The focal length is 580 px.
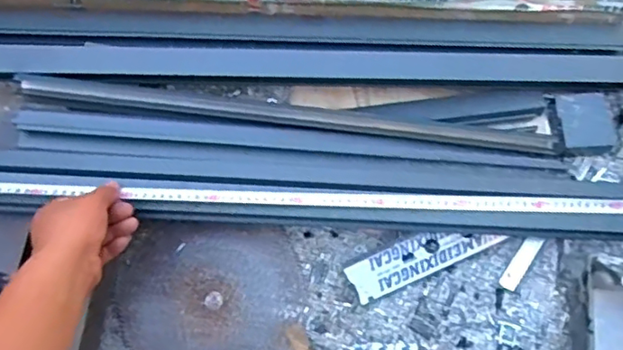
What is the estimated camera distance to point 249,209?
0.678 meters

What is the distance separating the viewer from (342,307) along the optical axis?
2.457 feet

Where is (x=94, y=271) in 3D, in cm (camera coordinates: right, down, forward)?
(-20.5, 9.1, 53.6)

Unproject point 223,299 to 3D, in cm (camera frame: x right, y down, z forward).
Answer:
(-11.6, 16.2, 74.8)

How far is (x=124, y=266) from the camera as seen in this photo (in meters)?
0.749

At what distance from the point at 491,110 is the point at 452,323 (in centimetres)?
28.1

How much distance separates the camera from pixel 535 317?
0.739 metres

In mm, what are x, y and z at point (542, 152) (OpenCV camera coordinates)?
(299, -29, 761)

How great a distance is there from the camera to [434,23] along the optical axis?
0.807m

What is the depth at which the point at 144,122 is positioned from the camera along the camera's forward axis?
2.462 feet

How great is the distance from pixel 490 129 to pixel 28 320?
0.586 meters

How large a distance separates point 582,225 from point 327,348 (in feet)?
1.163

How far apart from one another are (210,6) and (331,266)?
1.272 feet

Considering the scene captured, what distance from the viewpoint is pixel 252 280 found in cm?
75.5

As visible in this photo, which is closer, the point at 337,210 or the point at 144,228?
the point at 337,210

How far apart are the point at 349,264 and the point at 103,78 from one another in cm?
41.2

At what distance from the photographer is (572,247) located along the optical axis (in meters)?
0.745

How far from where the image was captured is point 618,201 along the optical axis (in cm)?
73.1

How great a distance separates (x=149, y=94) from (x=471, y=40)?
45.3cm

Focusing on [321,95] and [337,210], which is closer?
[337,210]
